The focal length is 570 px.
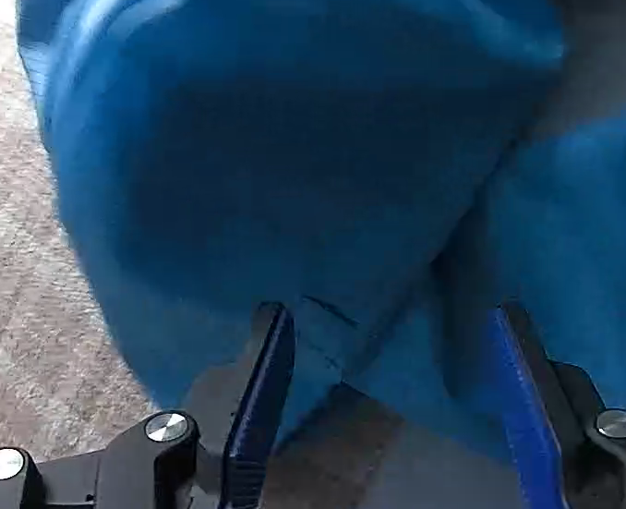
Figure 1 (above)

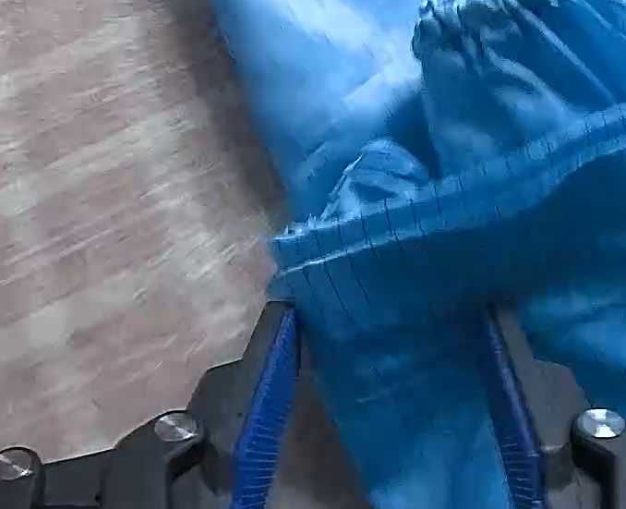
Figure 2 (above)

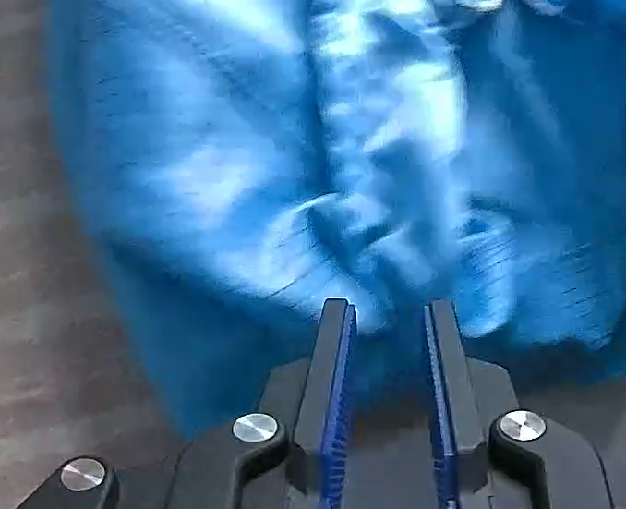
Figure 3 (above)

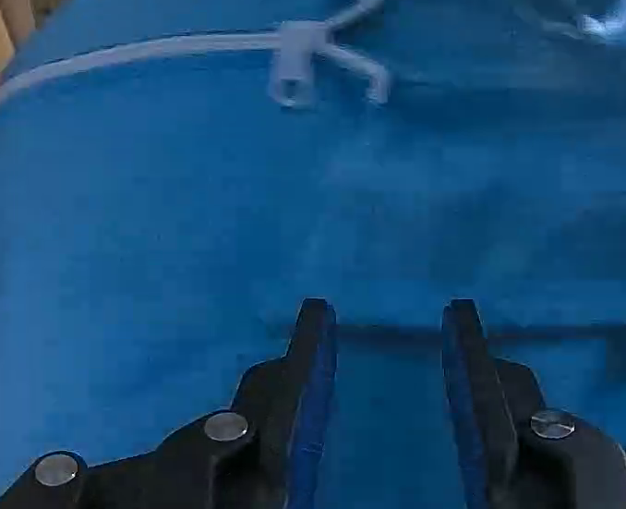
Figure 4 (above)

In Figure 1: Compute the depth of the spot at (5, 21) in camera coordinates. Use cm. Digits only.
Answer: 27.7
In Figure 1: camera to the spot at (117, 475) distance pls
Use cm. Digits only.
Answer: 7.3
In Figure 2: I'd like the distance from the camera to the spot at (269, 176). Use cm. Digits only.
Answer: 16.7
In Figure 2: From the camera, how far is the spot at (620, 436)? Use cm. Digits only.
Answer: 7.2
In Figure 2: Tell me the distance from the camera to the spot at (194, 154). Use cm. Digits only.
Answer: 16.8
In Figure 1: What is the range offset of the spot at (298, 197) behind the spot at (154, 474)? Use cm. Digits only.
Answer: 8.2
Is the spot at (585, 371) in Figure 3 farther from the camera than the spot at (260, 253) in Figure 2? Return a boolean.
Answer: True
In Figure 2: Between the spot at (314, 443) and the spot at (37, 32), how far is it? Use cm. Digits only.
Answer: 16.5
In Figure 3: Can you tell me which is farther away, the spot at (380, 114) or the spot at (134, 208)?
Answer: spot at (380, 114)
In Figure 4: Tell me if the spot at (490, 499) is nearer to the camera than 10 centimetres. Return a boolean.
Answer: True
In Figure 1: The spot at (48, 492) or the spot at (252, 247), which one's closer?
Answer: spot at (48, 492)
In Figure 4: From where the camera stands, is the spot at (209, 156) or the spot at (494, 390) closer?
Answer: spot at (494, 390)
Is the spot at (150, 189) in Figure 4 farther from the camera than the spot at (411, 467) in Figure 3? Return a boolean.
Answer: False
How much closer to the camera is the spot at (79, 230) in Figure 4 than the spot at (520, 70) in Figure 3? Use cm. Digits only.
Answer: 6.3
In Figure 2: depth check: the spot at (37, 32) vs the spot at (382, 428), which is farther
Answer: spot at (37, 32)
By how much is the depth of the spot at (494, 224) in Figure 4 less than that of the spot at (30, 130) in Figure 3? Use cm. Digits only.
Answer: 6.8
